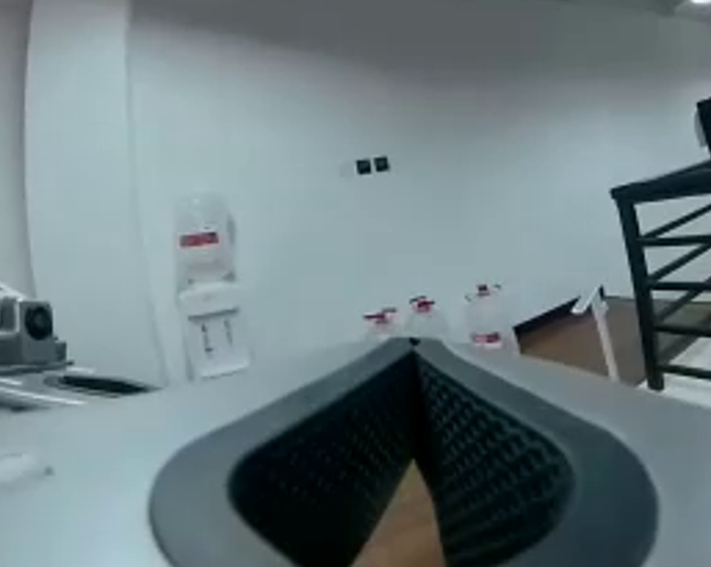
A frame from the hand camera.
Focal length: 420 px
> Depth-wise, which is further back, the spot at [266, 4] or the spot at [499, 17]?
The spot at [499, 17]
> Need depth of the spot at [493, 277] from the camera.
2.90m
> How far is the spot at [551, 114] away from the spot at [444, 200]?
1.25m
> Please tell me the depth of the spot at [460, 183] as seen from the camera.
2.75m
